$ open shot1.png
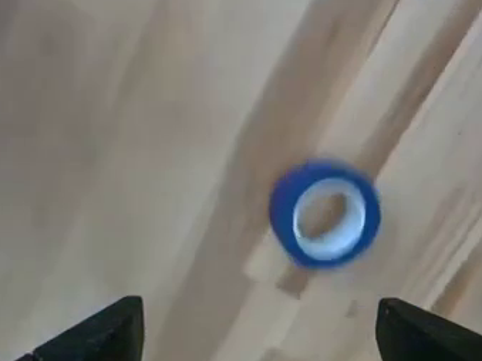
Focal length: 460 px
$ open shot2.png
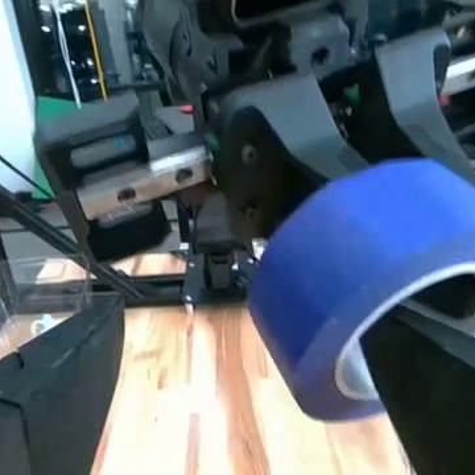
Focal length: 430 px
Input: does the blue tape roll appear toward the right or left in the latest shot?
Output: Right.
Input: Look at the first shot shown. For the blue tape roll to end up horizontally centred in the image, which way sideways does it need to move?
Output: Left.
